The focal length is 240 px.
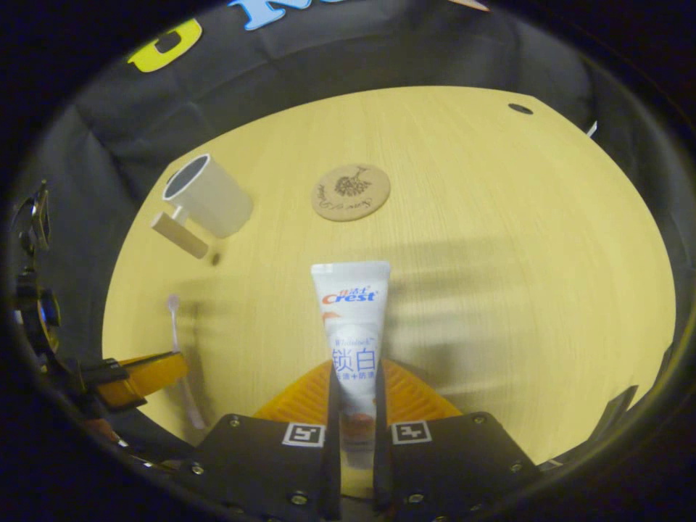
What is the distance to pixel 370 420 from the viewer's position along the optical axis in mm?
111

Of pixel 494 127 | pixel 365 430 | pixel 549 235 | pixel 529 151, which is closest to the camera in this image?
pixel 365 430

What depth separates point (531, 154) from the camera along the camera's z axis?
218mm

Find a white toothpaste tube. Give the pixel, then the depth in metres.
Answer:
[352, 326], 0.122 metres

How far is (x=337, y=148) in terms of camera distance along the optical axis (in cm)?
31.1

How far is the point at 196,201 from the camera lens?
208mm

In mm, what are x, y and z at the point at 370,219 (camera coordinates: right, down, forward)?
(23, -48, 234)

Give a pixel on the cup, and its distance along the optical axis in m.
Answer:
[209,196], 0.216 m

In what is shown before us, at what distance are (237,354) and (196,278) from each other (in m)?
0.139

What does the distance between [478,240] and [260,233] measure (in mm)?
238

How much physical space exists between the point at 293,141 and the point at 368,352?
404 mm

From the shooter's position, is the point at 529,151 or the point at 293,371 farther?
the point at 529,151

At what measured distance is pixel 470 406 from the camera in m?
0.130

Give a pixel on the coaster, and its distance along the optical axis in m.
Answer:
(351, 191), 0.257 m

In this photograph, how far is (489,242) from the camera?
7.40 inches

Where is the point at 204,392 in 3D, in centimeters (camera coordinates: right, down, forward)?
(-16.7, 16.9, 18.9)

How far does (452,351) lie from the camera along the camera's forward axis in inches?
6.18

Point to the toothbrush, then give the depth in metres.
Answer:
(189, 397), 0.185 metres

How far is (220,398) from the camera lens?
182mm

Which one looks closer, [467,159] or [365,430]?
[365,430]

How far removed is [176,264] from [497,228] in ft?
1.410
